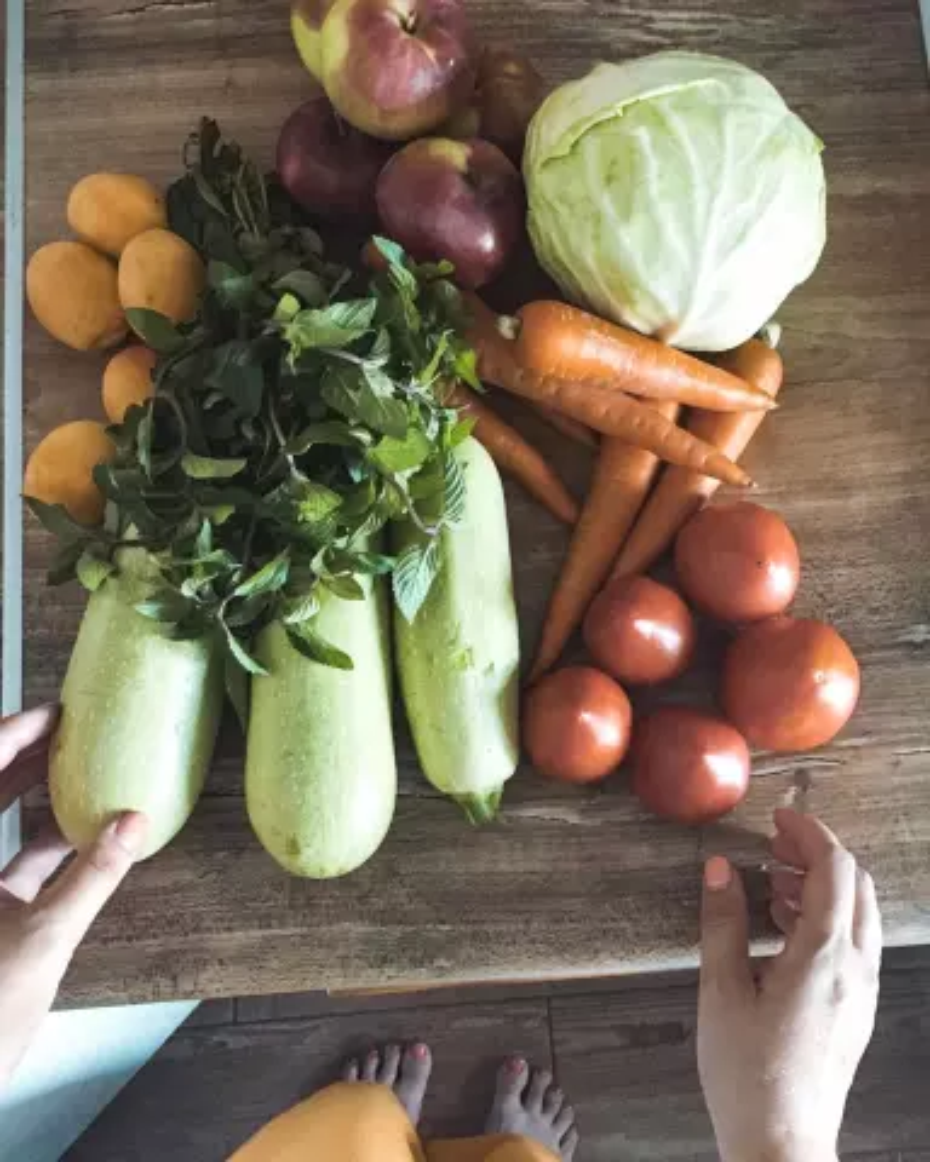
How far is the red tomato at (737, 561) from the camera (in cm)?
83.1
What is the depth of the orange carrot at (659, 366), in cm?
85.1
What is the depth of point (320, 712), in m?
0.777
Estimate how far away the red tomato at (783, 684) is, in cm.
81.8
